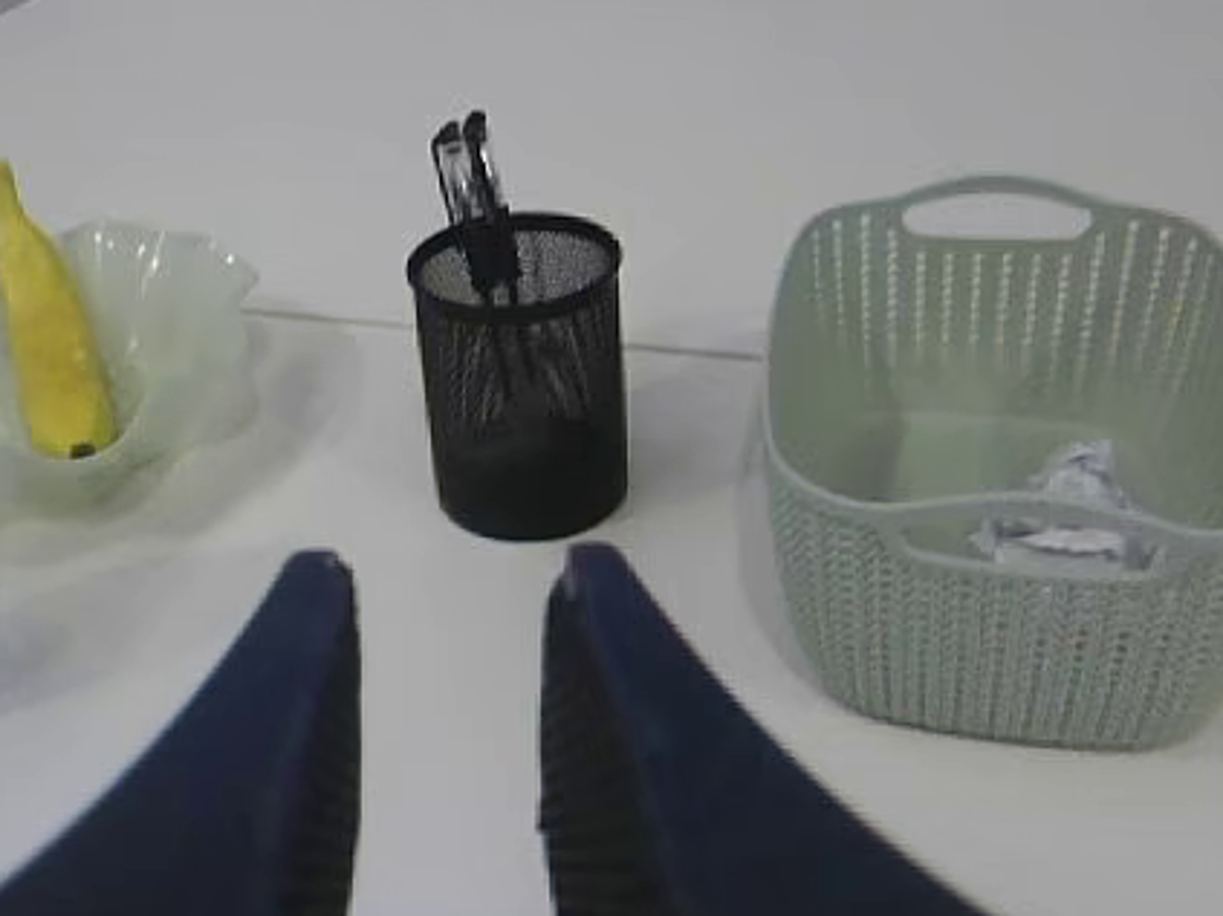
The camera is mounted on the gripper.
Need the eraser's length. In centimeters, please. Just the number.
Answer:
not found
